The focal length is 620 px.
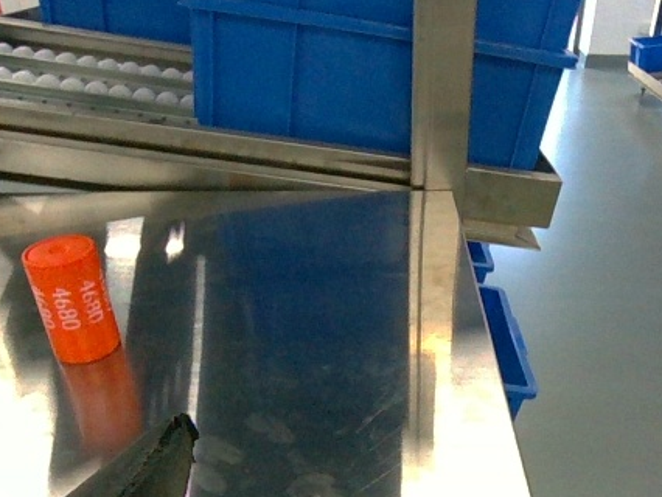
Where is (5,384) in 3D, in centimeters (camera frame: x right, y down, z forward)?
(-22.7, 9.6, 44.6)

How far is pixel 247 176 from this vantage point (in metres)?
0.777

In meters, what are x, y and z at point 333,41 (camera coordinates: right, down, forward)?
(0.005, -0.250, 0.769)

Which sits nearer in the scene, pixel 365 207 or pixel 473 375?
pixel 473 375

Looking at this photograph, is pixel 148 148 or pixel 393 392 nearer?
pixel 393 392

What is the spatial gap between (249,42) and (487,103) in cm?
30.3

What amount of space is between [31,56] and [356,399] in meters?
0.972

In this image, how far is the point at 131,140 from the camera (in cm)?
80.4

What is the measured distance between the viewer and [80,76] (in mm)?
1075

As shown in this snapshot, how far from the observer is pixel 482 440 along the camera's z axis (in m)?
0.372

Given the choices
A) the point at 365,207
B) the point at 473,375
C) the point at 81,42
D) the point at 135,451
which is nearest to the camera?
the point at 135,451

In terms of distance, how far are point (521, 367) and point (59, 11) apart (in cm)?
108.3

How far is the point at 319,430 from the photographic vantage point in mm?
388

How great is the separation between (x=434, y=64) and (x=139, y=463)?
2.131ft

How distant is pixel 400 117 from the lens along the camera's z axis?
799 millimetres

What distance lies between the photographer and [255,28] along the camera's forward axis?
0.777 meters

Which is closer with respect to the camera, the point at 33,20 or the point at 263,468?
the point at 263,468

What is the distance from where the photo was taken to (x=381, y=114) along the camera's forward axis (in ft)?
2.633

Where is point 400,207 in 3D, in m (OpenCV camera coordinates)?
(0.080, -0.047, 0.711)

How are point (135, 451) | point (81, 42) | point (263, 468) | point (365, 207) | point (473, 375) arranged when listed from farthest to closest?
point (81, 42)
point (365, 207)
point (473, 375)
point (263, 468)
point (135, 451)

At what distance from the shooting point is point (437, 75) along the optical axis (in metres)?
0.683

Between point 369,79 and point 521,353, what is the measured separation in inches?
23.71

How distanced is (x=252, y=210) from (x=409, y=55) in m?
0.270
